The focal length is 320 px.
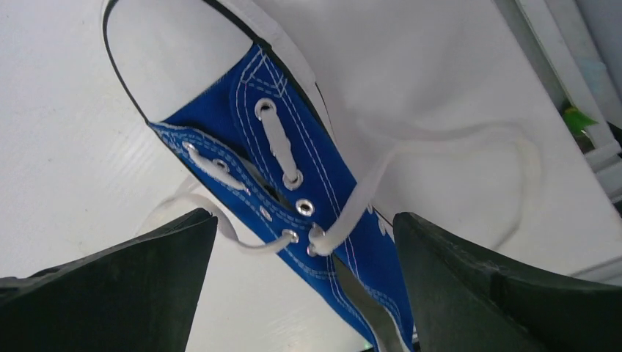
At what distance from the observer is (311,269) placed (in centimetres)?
17.8

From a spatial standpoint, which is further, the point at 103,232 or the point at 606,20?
the point at 103,232

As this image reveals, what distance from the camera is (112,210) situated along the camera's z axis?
24.6cm

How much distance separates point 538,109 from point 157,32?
7.85 inches

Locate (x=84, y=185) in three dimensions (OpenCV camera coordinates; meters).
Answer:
(-0.167, 0.008, 0.234)

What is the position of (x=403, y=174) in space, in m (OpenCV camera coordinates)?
(0.062, 0.000, 0.206)

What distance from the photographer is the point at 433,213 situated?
222 millimetres

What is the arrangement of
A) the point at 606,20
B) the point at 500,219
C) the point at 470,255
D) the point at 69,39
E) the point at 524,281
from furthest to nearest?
the point at 500,219
the point at 69,39
the point at 606,20
the point at 470,255
the point at 524,281

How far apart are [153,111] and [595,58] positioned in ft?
0.747

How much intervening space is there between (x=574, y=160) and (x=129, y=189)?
0.980 ft

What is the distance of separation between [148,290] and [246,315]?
247 millimetres

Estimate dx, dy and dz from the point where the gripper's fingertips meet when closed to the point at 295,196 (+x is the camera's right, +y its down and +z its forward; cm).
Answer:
(-0.4, -0.8, 0.3)

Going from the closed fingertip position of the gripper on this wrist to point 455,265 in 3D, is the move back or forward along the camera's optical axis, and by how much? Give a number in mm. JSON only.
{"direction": "back", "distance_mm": 62}

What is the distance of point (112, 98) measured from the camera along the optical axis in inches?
7.61

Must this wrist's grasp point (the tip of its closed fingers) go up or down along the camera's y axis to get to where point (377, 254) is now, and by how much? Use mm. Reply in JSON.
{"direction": "down", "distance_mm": 24}

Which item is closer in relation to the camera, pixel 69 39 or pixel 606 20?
pixel 606 20

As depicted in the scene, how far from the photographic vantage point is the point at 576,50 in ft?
0.535

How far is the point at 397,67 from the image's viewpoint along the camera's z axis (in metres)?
0.169

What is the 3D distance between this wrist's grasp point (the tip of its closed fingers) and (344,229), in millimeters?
22

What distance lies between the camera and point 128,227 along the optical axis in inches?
10.05

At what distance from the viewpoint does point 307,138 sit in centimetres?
14.4

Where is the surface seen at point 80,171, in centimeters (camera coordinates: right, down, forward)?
(-16.6, -0.2, 22.8)

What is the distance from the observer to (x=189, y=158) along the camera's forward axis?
0.519ft

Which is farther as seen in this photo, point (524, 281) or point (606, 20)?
point (606, 20)

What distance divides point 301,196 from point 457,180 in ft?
0.373

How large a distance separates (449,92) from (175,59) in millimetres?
141

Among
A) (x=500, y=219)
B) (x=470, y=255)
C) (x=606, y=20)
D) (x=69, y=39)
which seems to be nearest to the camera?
(x=470, y=255)
